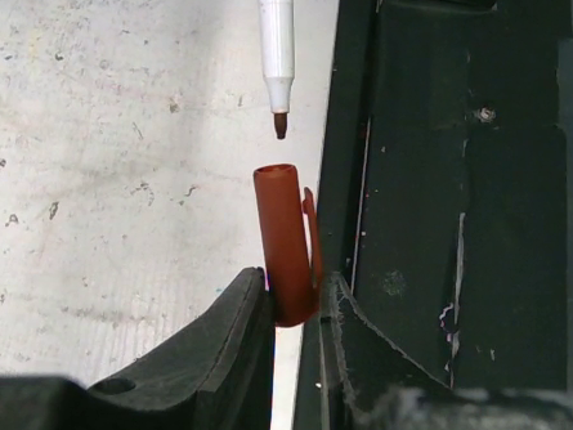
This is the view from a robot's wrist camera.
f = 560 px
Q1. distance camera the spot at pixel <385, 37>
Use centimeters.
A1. about 37.9 centimeters

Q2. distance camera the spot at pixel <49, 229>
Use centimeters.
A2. about 33.5 centimeters

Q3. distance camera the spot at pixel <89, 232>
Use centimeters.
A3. about 33.6 centimeters

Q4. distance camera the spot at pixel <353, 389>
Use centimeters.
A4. about 7.2 centimeters

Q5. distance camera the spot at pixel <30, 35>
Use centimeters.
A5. about 36.8 centimeters

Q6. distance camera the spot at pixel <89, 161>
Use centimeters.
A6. about 34.7 centimeters

